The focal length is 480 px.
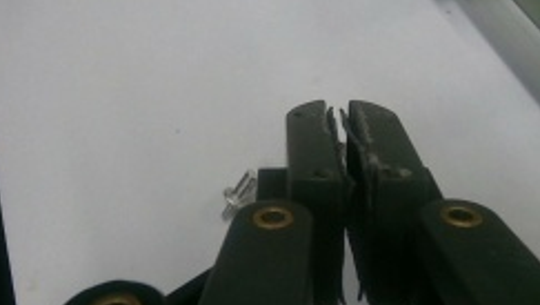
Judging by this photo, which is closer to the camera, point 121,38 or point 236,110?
point 236,110

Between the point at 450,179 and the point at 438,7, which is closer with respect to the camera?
the point at 450,179

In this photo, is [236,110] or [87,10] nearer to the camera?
[236,110]

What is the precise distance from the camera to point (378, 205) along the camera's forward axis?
82mm

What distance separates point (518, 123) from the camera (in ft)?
0.442

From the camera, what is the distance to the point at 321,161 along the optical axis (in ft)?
0.290

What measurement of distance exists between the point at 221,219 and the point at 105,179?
0.150 ft

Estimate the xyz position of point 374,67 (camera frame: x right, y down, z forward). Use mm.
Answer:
(34, -27, 155)

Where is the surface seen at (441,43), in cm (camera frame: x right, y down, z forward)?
(5.5, -3.5, 15.1)

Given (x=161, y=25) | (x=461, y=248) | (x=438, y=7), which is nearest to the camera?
(x=461, y=248)

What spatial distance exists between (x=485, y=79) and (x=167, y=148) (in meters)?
0.104

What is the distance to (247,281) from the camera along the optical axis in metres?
0.063

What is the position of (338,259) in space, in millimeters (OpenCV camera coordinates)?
(12, 19, 84)

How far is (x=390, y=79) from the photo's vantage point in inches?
5.97

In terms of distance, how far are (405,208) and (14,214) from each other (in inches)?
5.69

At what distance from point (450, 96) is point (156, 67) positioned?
0.104 metres

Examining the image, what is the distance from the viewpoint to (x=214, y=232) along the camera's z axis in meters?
0.148

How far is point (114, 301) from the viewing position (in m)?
0.064

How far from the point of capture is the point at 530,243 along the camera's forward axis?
122 mm

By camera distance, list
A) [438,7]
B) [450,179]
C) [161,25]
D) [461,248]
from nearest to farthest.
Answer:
[461,248]
[450,179]
[438,7]
[161,25]

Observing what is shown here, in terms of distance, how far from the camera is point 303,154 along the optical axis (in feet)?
0.299

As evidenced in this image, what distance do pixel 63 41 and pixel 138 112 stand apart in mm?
54

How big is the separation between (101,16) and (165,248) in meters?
0.103
